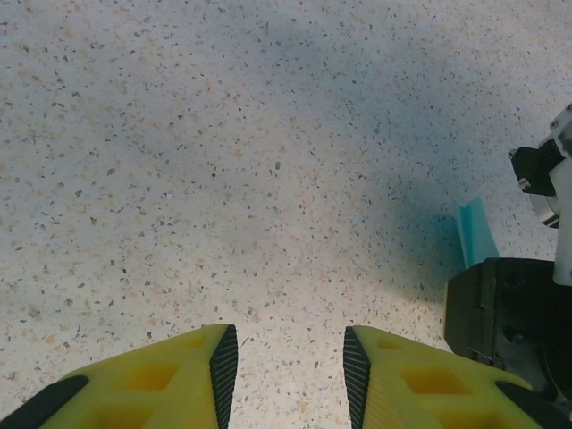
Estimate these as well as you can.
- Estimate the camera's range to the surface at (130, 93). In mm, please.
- 192 millimeters.
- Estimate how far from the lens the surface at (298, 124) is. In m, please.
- 0.230 meters.
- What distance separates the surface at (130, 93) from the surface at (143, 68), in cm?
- 1.7 centimeters.
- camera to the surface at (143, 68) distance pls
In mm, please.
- 196 millimeters.
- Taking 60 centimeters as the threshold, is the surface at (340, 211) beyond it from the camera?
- No.
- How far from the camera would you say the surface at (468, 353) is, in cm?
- 17.8 centimeters.
